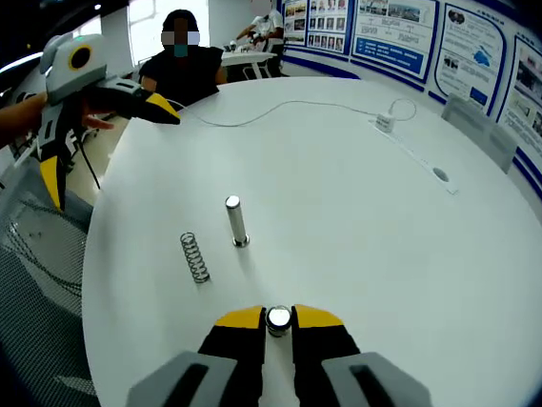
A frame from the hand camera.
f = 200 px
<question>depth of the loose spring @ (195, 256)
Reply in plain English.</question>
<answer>The loose spring @ (195, 256) sits about 6.9 inches away.</answer>
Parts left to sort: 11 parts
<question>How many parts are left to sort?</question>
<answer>There are 11 parts left to sort.</answer>
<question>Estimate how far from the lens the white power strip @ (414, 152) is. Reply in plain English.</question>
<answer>I'd say 13.1 inches.</answer>
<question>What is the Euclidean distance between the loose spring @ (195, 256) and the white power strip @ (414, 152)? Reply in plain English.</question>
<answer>Looks like 17.1 inches.</answer>
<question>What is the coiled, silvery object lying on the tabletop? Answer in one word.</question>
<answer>Spring</answer>
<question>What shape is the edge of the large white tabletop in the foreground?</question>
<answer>The edge of the tabletop looks curved.</answer>
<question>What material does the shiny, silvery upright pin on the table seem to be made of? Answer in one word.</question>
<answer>Metal</answer>
